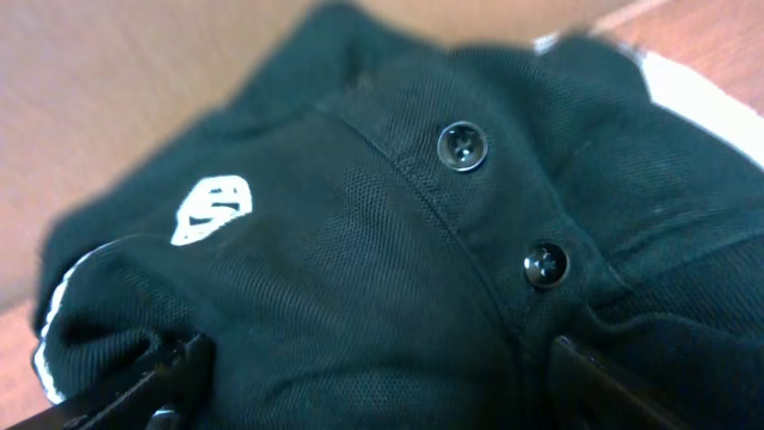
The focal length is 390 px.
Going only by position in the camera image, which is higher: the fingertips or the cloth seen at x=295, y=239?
The cloth seen at x=295, y=239.
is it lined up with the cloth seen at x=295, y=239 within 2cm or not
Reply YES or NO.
NO.
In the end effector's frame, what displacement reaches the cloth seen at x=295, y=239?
Left: 2.0cm; up: 2.6cm; forward: 1.1cm.
